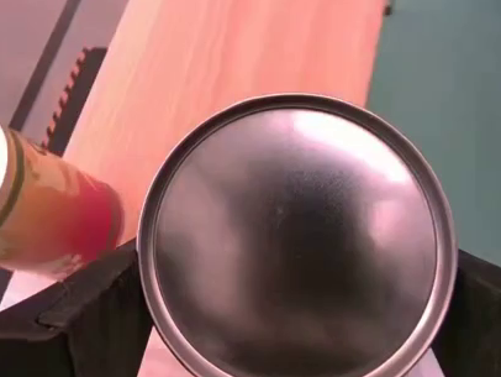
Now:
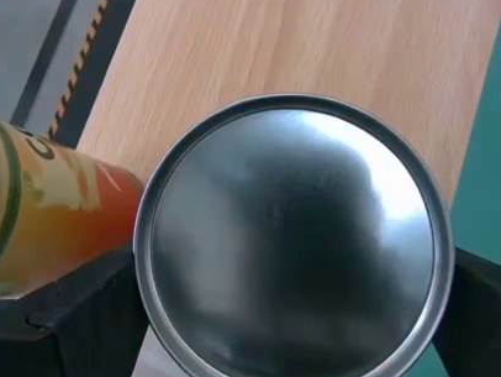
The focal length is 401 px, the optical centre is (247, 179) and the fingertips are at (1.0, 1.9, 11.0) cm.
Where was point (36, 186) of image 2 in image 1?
[35, 170]
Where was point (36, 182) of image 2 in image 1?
[35, 167]
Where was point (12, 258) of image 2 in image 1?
[16, 221]
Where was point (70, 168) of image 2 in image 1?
[59, 166]
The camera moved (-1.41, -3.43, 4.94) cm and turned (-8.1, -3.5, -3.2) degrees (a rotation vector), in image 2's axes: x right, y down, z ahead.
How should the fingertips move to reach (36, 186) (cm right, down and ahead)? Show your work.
Match in image 1: (35, 170)
Lens distortion: small
Corrected for the turn = (35, 170) rotated by (8.1, 3.5, 3.2) degrees = (65, 103)
Shift in y = 103 - 186 = -83 px
Pixels from centre = 103 - 179 = -76 px
Depth = (focal length * move down - pixels from centre * move ahead) / shift = (401 * (-3.43) - (-76) * 4.94) / (-83) = (-1375.43 - (-375.44)) / (-83) = -999.99 / (-83) = 12.0 cm
Right of the camera = (x - centre x) * depth / focal length = (36 - 247) * 12.0 / 401 = -6.3 cm
Down from the camera = (y - centre y) * depth / focal length = (186 - 179) * 12.0 / 401 = 0.2 cm
Offset = (right, down, depth) - fingertips = (-6.3, 0.2, 12.0) - (1.0, 1.9, 11.0) = (-7.3, -1.7, 1.0) cm
Between the fingers? no
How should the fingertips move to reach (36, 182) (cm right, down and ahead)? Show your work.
Match in image 1: (35, 167)
Lens distortion: small
Corrected for the turn = (35, 167) rotated by (8.1, 3.5, 3.2) degrees = (65, 100)
Shift in y = 100 - 182 = -82 px
Pixels from centre = 100 - 179 = -79 px
Depth = (focal length * move down - pixels from centre * move ahead) / shift = (401 * (-3.43) - (-79) * 4.94) / (-82) = (-1375.43 - (-390.26)) / (-82) = -985.17 / (-82) = 12.0 cm
Right of the camera = (x - centre x) * depth / focal length = (36 - 247) * 12.0 / 401 = -6.3 cm
Down from the camera = (y - centre y) * depth / focal length = (182 - 179) * 12.0 / 401 = 0.1 cm
Offset = (right, down, depth) - fingertips = (-6.3, 0.1, 12.0) - (1.0, 1.9, 11.0) = (-7.3, -1.8, 1.0) cm
Between the fingers? no
